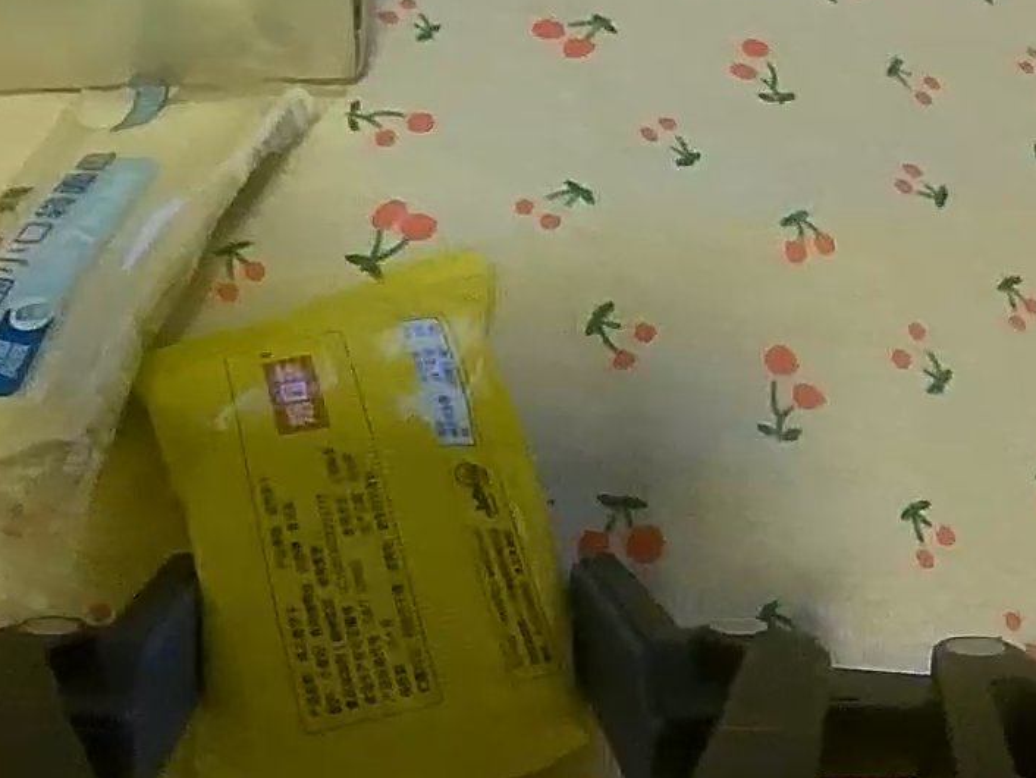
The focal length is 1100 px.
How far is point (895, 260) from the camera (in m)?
0.200
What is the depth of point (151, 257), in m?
0.169
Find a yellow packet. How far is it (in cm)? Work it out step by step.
Location: (388, 636)
Edge pixels: (202, 585), (543, 517)
Span in the image = √((543 - 202)² + (585 - 517)²) = 348 px
Actual span ≈ 4.2 cm
Depth = focal length × actual span / span in the image = 1100 × 4.2 / 348 = 13.3 cm
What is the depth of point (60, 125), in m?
0.210
